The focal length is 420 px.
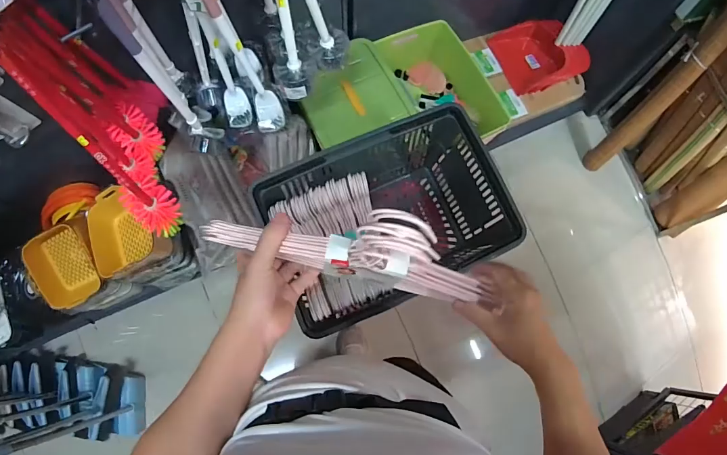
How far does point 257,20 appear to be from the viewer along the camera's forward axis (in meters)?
0.814

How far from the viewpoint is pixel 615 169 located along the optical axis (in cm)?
166.9

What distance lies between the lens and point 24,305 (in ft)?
3.558

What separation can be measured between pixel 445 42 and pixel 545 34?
1.491ft

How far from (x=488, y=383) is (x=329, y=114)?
981mm

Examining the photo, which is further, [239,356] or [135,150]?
[135,150]

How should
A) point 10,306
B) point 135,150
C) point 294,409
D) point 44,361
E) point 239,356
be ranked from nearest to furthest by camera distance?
point 294,409 < point 239,356 < point 135,150 < point 10,306 < point 44,361

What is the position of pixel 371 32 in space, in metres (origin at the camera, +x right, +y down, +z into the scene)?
(0.035, -0.593, 1.178)

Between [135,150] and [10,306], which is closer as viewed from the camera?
[135,150]

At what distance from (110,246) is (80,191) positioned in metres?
0.265

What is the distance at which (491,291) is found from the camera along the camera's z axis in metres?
0.493

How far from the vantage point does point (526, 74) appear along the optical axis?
151.2cm

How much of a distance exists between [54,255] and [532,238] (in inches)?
70.15

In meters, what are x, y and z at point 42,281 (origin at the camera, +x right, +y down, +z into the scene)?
(-0.937, 0.168, 0.957)

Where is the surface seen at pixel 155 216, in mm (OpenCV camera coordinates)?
(-396, -20, 731)

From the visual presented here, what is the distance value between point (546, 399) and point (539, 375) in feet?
0.101

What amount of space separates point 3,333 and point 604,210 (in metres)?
2.420

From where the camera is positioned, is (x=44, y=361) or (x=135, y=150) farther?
(x=44, y=361)

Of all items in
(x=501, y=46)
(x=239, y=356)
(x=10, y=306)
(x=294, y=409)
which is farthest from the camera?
(x=501, y=46)

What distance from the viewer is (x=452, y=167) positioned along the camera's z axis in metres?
0.948

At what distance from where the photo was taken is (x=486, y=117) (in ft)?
4.275

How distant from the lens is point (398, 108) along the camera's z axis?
1170mm

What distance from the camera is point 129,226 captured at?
1104 mm
